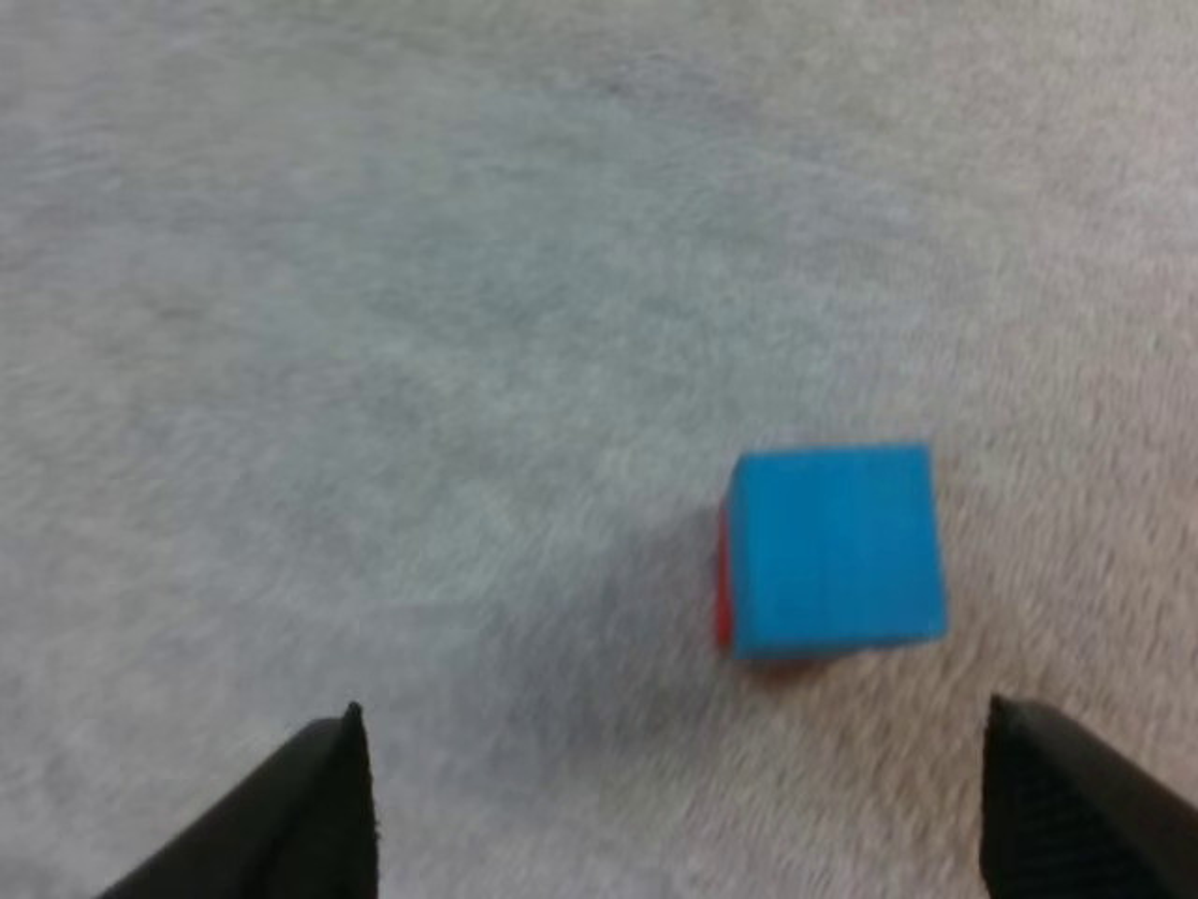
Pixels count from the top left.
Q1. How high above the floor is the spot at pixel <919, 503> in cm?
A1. 7.6 cm

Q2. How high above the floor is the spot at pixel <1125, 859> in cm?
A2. 22.1 cm

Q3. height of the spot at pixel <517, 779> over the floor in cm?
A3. 0.0 cm

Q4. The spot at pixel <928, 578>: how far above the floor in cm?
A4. 7.6 cm

